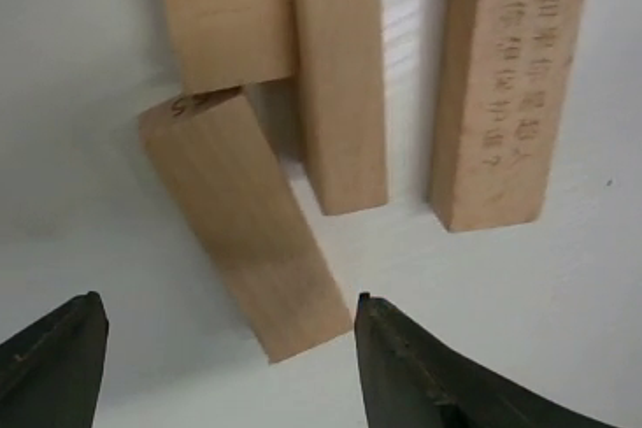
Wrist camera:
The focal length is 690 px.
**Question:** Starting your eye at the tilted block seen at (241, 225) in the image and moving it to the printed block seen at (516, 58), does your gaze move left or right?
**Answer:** right

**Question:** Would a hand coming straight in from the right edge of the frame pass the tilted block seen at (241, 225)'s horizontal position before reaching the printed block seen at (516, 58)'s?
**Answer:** no

